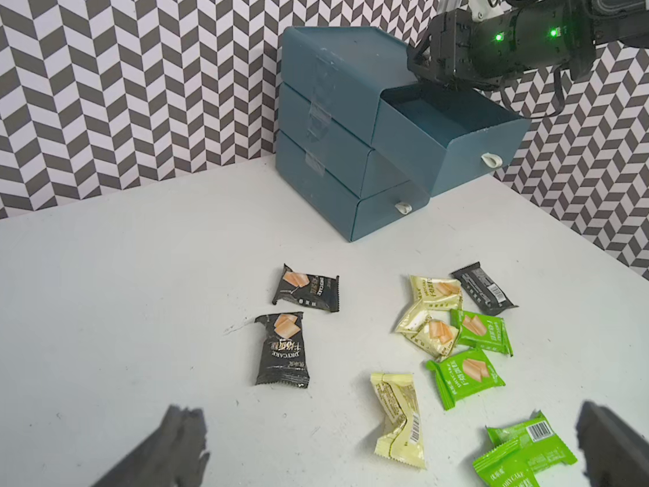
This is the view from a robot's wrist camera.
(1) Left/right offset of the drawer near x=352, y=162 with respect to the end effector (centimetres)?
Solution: 1.7 centimetres to the left
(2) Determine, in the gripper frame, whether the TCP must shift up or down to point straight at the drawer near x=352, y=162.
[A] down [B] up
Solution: A
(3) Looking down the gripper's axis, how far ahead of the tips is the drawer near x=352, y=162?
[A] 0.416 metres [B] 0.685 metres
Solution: A
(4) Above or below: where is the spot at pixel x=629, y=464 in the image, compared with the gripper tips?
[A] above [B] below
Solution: B
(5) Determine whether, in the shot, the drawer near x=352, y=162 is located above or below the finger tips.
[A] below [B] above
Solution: B
